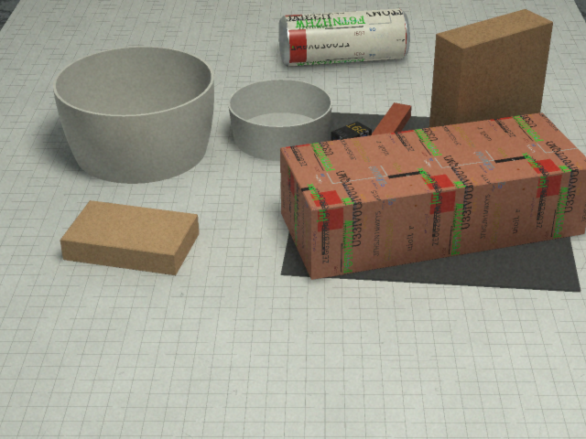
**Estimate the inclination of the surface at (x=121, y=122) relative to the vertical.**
About 1°

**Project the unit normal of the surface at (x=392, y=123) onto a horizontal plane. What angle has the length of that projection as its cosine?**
About 89°

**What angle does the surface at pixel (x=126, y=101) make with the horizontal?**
About 78°

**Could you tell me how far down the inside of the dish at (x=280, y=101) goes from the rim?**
About 0.034 metres

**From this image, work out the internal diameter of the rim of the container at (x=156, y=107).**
About 0.135 metres

